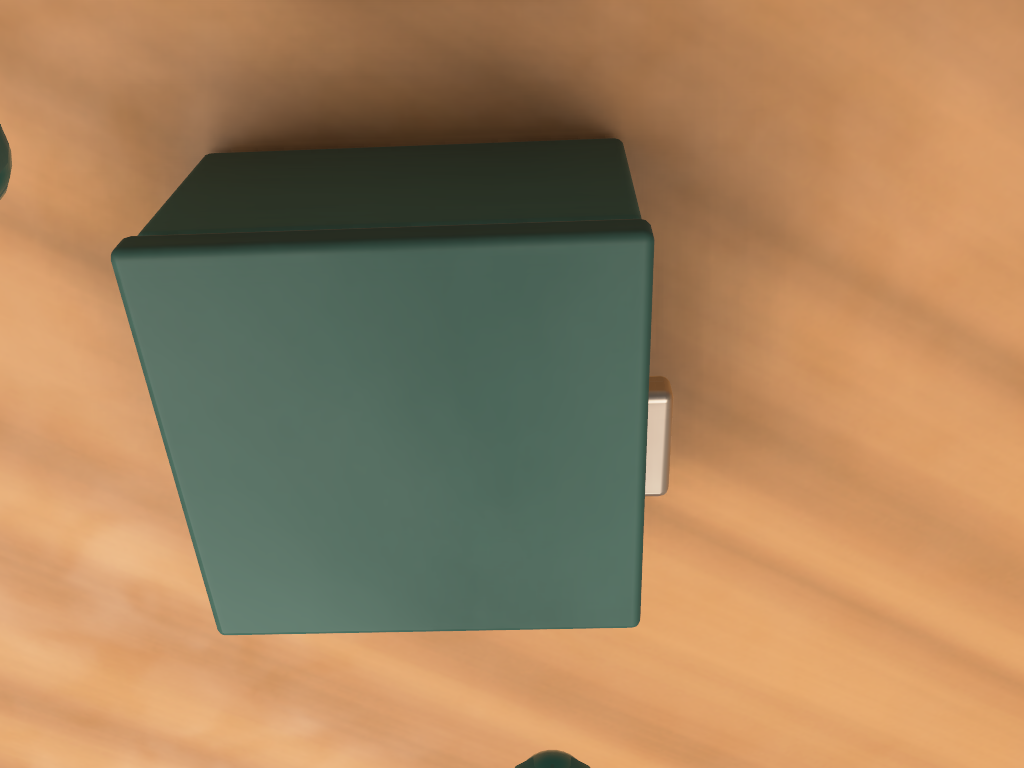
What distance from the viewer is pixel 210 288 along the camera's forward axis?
0.544 ft

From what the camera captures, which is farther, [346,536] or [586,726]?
[586,726]

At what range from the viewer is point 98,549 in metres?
0.270

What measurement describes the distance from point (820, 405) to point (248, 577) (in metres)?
0.141

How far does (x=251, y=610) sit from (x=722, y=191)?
136mm

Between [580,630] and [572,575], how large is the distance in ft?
0.298

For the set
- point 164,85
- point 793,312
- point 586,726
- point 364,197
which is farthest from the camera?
point 586,726

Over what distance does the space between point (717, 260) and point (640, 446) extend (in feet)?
0.195

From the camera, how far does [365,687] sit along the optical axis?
0.299 m

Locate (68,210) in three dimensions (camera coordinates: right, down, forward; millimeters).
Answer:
(-99, -39, 216)

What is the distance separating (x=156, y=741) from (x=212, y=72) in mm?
220

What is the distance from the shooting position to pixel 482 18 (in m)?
0.193

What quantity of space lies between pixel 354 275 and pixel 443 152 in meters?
0.049

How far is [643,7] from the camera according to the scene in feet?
0.628

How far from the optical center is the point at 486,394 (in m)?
0.176

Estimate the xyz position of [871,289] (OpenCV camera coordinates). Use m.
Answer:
(0.083, -0.022, 0.224)

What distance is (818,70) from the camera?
7.77 inches

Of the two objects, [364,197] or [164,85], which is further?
[164,85]

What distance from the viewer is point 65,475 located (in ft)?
0.842

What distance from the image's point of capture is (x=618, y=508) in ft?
0.624

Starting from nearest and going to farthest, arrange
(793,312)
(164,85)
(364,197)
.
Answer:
1. (364,197)
2. (164,85)
3. (793,312)

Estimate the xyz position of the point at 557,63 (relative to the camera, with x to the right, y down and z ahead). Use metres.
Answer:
(0.009, -0.065, 0.198)
